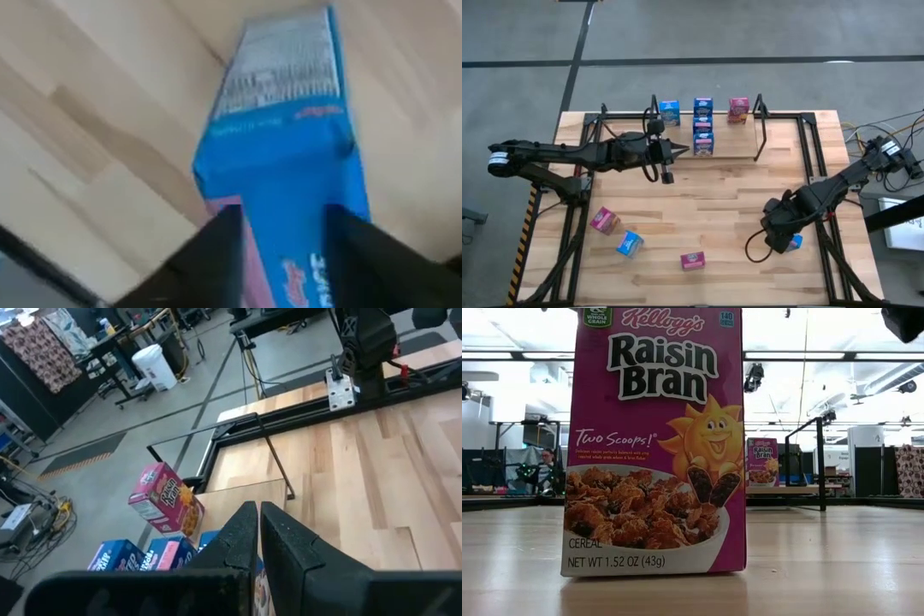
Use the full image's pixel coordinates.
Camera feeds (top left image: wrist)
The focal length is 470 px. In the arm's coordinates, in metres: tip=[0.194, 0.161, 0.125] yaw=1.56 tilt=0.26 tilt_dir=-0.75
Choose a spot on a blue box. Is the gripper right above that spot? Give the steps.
Blue box: at (281, 167)
Where the gripper would land: (295, 221)
Gap right in the picture ≈ -0.004 m
Gap up in the picture ≈ 0.013 m
Picture right, in the arm's axes = (cos(yaw), sin(yaw)) = (cos(1.56), sin(1.56)) = (0.011, 1.000)
Picture up, in the arm's axes = (-sin(yaw), cos(yaw)) = (-1.000, 0.011)
Move = gap right · picture right + gap up · picture up = -0.004 · (0.011, 1.000) + 0.013 · (-1.000, 0.011) = (-0.013, -0.004) m
Target = tip + move = (0.194, 0.161) + (-0.013, -0.004) = (0.181, 0.157) m
Distance to move = √((-0.013)² + (-0.004)²) = 0.014 m
Lined up (within 0.02 m)? 0.014 < 0.02, so yes
